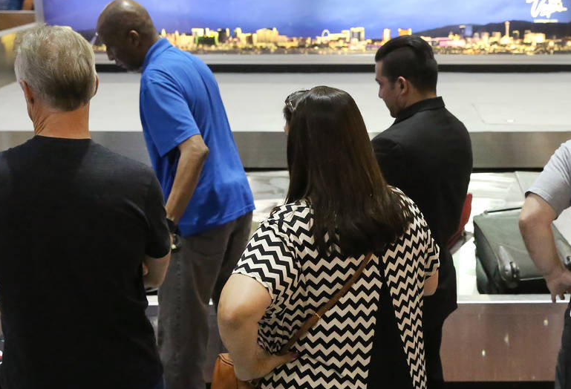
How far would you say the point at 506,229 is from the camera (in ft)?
11.8

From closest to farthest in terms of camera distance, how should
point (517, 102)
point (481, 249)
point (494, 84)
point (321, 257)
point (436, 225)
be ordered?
point (321, 257), point (436, 225), point (481, 249), point (517, 102), point (494, 84)

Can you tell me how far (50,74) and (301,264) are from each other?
658 millimetres

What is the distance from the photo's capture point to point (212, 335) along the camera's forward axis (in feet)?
10.8

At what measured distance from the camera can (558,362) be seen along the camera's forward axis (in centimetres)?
248

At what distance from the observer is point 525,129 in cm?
424

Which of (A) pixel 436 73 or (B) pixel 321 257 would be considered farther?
(A) pixel 436 73

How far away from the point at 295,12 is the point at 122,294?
16.8 feet

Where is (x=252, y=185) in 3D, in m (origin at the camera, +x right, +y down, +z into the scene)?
(-0.17, -0.04, 4.23)

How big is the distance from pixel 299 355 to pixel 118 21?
4.76ft

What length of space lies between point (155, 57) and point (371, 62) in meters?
4.23

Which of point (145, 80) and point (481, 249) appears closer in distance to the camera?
point (145, 80)

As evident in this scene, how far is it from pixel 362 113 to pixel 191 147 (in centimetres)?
250

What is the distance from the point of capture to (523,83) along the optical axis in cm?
628

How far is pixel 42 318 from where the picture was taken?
1784 mm

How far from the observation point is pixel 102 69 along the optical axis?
727cm

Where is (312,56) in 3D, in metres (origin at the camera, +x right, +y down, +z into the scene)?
(0.23, -1.16, 6.84)

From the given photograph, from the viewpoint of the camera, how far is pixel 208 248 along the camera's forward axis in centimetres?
286

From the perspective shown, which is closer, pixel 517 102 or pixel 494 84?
pixel 517 102

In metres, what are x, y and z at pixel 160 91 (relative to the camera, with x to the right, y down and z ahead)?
(-0.40, -0.33, 2.64)

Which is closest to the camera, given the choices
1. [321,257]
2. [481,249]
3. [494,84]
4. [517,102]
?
[321,257]

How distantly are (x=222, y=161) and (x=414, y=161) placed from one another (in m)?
0.80

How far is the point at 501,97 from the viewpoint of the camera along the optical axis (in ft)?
18.0
